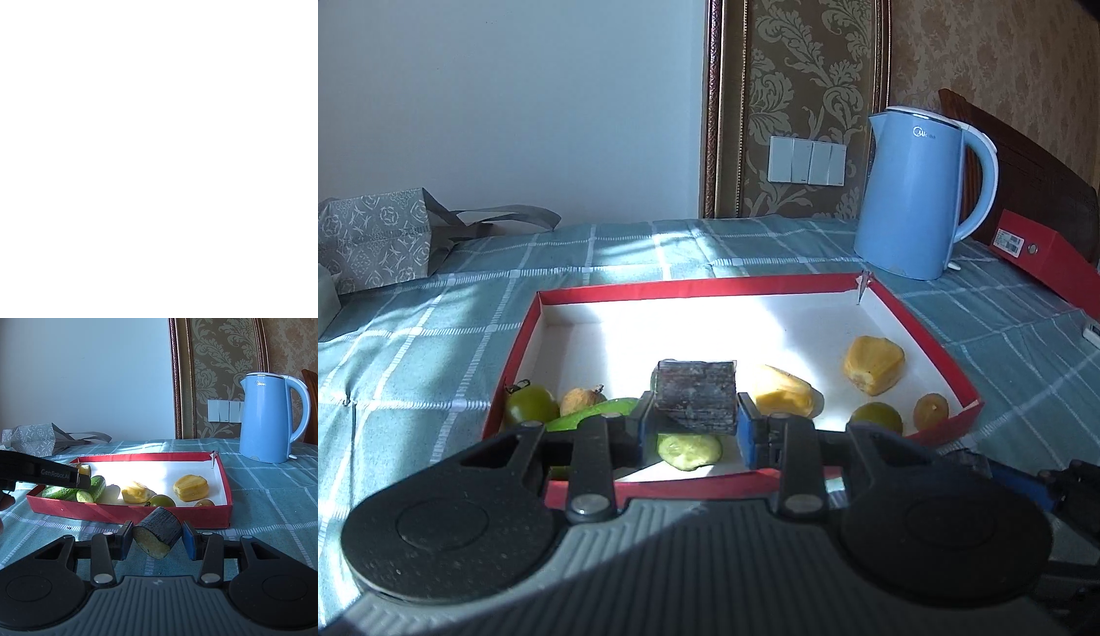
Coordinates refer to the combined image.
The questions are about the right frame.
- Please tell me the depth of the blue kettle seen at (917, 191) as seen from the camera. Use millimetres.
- Roughly 403mm from the viewpoint.
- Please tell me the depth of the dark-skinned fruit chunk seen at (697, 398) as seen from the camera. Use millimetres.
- Roughly 136mm from the viewpoint.
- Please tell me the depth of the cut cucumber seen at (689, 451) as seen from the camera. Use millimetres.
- Roughly 179mm from the viewpoint.
